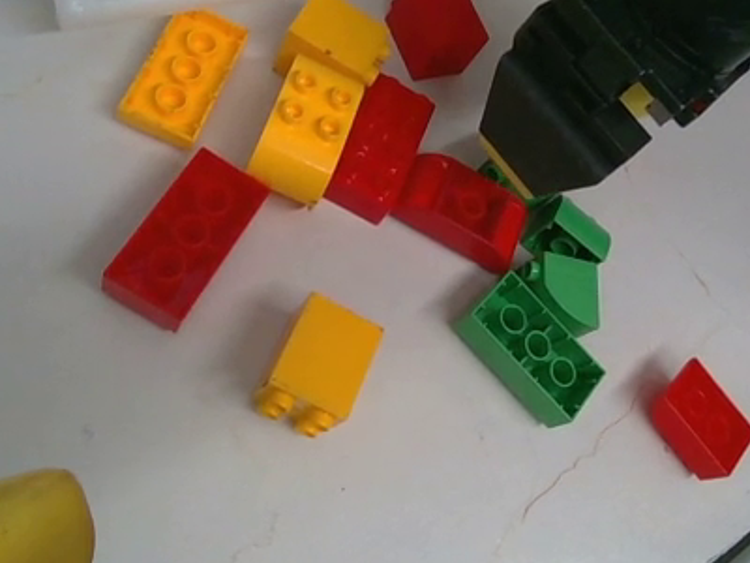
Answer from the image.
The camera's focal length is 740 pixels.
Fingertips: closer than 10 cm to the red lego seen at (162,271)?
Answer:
No.
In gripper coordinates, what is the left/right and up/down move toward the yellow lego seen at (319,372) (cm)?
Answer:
left: 4.7, down: 8.8
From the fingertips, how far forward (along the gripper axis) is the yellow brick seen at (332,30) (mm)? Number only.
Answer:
259
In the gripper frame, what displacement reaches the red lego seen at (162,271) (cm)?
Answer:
left: 10.3, down: 5.4, forward: 16.0
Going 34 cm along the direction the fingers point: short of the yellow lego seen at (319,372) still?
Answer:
No.
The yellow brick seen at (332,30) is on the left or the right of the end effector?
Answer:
left
